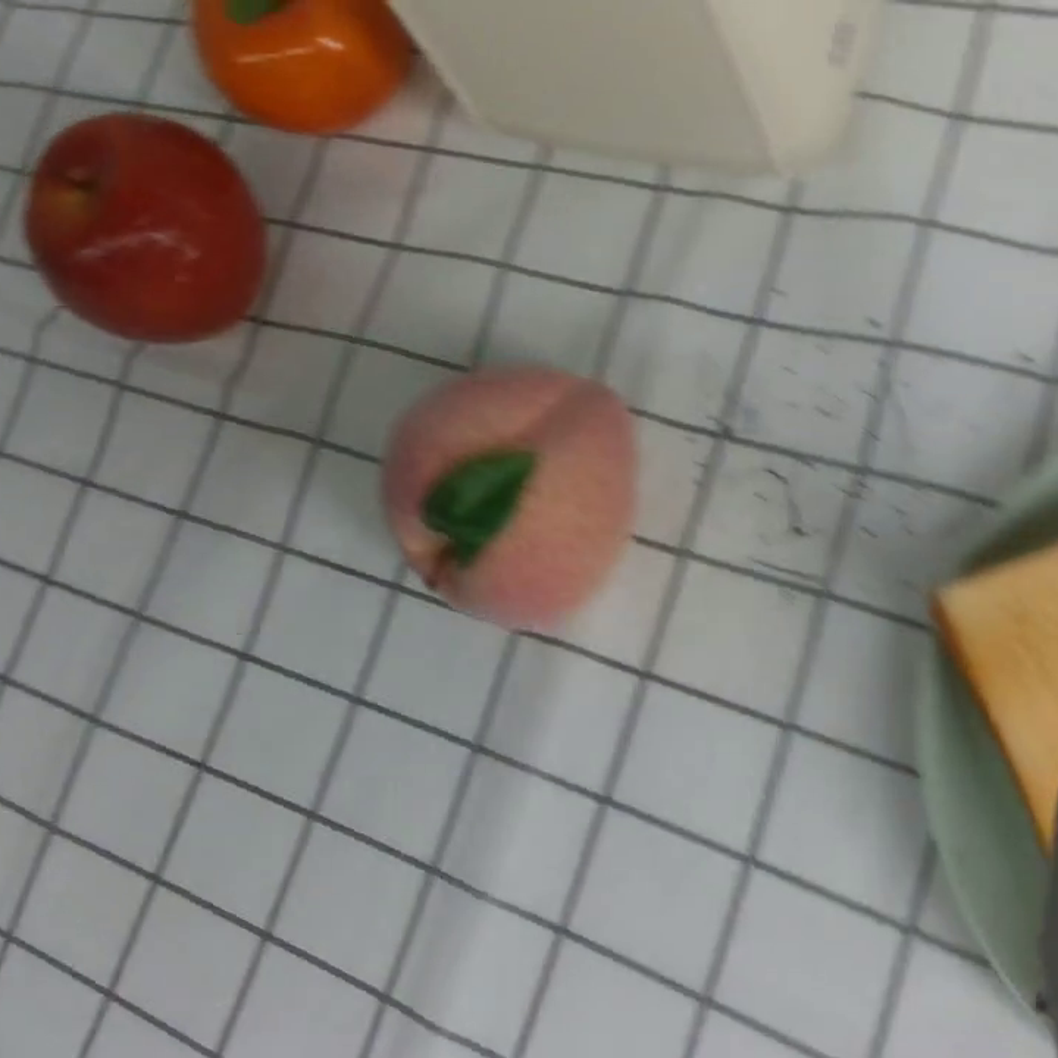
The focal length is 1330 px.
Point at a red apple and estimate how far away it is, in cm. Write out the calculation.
Pixel: (141, 207)
Opposite edges: (25, 227), (263, 227)
Span in the image = 263 - 25 = 238 px
Actual span ≈ 8.0 cm
Depth = focal length · actual span / span in the image = 1330 · 8.0 / 238 = 44.7 cm
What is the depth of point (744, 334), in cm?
44.0
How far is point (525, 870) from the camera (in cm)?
41.4
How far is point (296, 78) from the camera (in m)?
0.47
